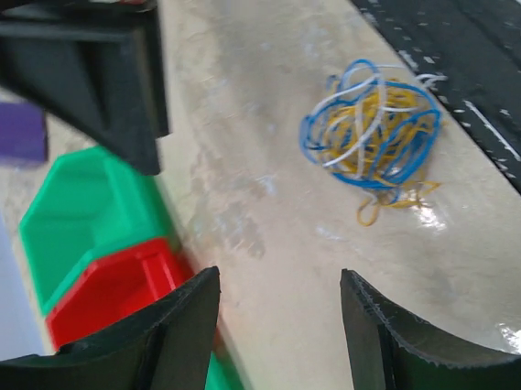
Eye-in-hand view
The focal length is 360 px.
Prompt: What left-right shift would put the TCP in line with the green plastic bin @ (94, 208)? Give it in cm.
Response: From here, 25.1 cm to the left.

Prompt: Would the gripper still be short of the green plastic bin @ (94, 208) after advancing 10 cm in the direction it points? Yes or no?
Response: yes

